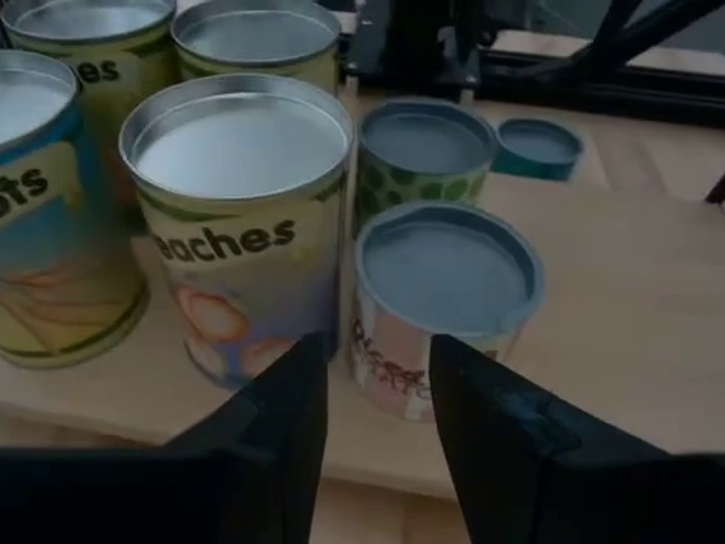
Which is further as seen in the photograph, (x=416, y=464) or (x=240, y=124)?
(x=416, y=464)

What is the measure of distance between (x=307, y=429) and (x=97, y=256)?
5.63 inches

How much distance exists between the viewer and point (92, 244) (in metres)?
0.17

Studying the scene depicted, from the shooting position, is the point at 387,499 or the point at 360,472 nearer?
the point at 360,472

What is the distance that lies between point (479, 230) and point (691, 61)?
51.5 centimetres

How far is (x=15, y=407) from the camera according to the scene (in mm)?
180

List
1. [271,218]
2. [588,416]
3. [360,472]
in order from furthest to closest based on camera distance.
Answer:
[360,472], [271,218], [588,416]

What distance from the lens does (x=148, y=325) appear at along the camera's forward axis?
209 mm

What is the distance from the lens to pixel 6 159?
137 mm

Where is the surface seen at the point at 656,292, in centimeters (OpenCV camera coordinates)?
(14.7, 1.0, 24.9)

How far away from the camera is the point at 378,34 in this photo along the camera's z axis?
19.69 inches

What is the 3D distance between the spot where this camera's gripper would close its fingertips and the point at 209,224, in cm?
6.1

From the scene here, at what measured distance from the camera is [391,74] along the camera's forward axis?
453 mm

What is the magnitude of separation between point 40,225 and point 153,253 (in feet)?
0.28

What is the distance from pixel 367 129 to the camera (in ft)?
0.77

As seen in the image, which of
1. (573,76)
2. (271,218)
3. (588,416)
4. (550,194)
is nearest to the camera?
(588,416)

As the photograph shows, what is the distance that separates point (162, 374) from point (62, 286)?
5.0 cm

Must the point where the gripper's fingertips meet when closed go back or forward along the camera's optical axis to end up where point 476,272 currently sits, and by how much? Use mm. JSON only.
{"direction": "forward", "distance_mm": 60}

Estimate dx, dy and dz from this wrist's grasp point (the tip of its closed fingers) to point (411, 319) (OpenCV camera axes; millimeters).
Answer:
(9, -5, 41)

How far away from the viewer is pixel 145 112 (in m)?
0.14

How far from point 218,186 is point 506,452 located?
3.75 inches

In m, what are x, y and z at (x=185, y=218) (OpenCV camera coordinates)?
(-0.048, -0.015, 0.130)

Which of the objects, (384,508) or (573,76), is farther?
(573,76)

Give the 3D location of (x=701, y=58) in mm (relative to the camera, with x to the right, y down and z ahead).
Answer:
(372, -235, 550)

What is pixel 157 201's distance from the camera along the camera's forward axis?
0.13 metres

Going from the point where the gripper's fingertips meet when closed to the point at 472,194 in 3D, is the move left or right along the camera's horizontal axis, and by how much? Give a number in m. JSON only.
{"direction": "right", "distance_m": 0.043}
